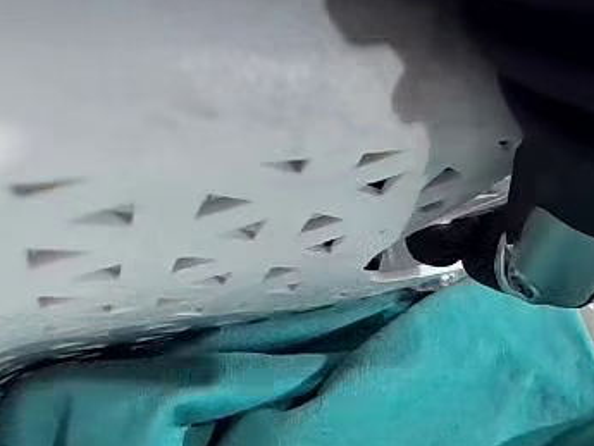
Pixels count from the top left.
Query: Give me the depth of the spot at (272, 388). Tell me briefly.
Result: Maybe 132 millimetres.
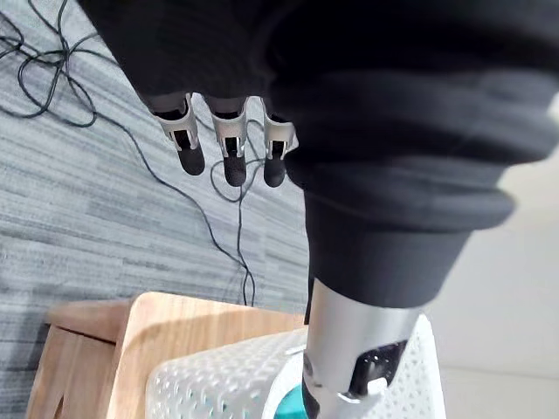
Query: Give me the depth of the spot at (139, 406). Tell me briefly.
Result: Maybe 190 millimetres.
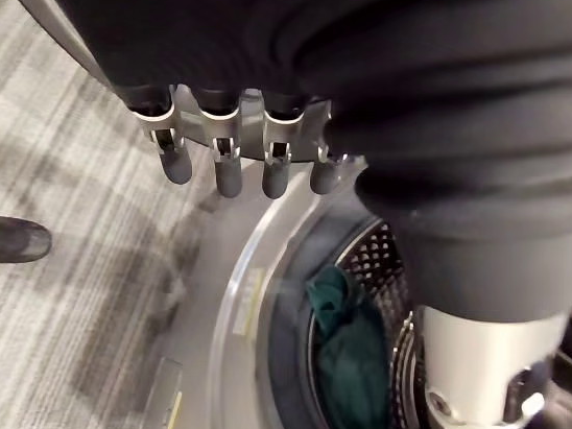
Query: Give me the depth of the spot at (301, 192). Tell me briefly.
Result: Maybe 436 millimetres.
